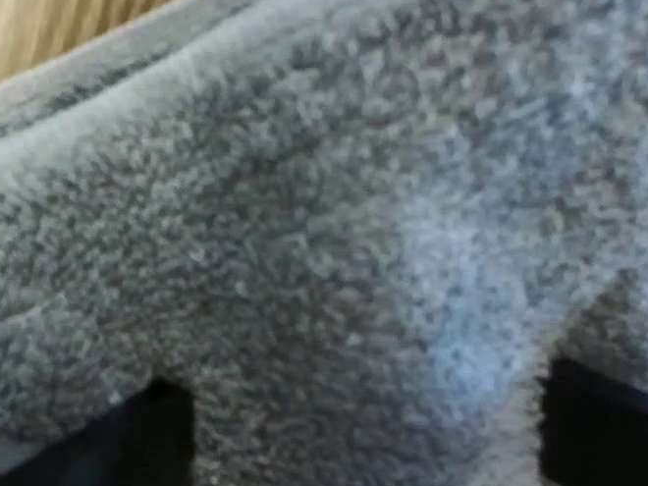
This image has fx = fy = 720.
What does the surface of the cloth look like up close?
It looks soft and fuzzy, with a mottled, short pile.
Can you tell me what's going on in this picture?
It's a blurry close-up of a soft cloth, with dark gripper parts at the bottom edge and a bit of wood-coloured surface in the top left corner.
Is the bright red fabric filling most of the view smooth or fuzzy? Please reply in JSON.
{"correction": "the fabric is grey, not red", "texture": "fuzzy"}
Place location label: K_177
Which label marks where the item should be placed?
K_177
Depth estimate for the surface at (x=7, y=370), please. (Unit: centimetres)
12.0 centimeters
